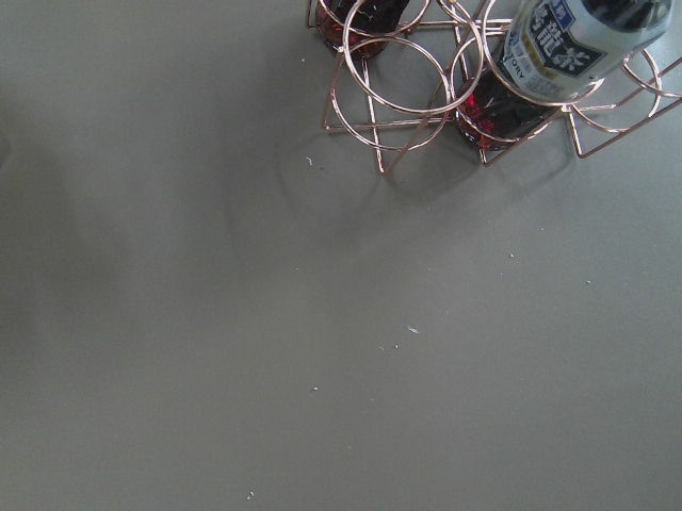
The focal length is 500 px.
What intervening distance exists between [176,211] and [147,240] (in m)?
0.03

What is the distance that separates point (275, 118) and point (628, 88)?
1.060 feet

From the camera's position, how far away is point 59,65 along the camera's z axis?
0.38 m

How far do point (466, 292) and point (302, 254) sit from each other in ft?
0.44

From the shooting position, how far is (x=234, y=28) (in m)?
0.41

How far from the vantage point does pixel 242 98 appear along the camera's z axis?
15.62 inches

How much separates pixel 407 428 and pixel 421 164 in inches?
8.26

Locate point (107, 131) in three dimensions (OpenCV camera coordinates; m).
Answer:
(-0.178, -0.097, 0.377)

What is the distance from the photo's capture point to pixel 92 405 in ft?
1.13

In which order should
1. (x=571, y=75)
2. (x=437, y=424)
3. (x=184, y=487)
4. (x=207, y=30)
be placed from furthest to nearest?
(x=207, y=30)
(x=437, y=424)
(x=184, y=487)
(x=571, y=75)

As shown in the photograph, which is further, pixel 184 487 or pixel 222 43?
pixel 222 43

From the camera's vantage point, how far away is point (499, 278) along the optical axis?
40.3 cm

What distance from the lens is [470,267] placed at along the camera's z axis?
40.1cm

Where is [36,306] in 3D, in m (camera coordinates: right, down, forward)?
(-0.216, 0.034, 0.350)

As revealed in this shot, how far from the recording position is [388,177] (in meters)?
0.40

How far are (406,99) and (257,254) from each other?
0.596 feet

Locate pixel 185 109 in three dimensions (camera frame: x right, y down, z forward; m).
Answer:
(-0.122, -0.117, 0.388)

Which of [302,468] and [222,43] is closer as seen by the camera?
[302,468]

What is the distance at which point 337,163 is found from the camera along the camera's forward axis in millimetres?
400

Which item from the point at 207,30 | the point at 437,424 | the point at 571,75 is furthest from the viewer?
the point at 207,30

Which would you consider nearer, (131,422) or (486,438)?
(131,422)

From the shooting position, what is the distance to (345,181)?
1.307 feet

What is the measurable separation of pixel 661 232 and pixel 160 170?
1.391ft
